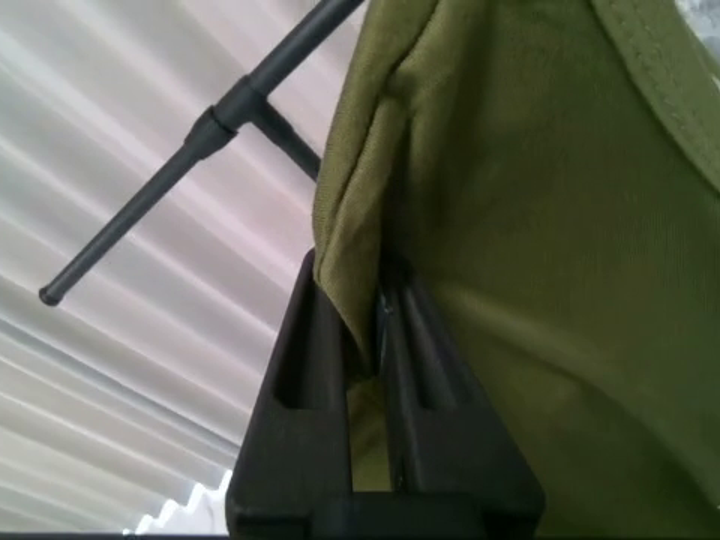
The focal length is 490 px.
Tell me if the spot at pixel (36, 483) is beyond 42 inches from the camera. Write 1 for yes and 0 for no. 1
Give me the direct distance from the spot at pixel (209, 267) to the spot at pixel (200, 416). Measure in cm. Straight line: 64.9 centimetres.
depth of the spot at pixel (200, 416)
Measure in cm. 165.4 centimetres, roughly.
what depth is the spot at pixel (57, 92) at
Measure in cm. The camera is 97.6 centimetres from the spot at pixel (57, 92).
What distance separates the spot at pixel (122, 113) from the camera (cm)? It's about 102.0 centimetres away.
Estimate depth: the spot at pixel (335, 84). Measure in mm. Roughly 1063 millimetres.
